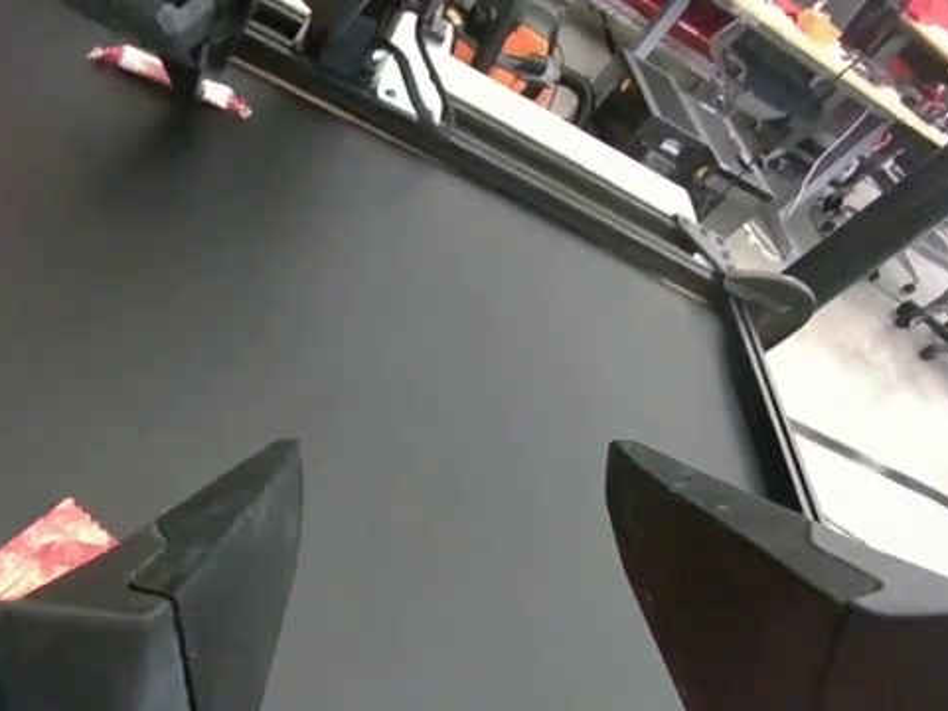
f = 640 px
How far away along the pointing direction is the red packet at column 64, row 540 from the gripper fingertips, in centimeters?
8.1
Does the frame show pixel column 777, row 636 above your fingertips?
No
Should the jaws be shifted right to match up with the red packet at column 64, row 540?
No
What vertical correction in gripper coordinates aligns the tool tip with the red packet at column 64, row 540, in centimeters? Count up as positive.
-7.6
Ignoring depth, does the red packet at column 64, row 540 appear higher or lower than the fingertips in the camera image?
Lower
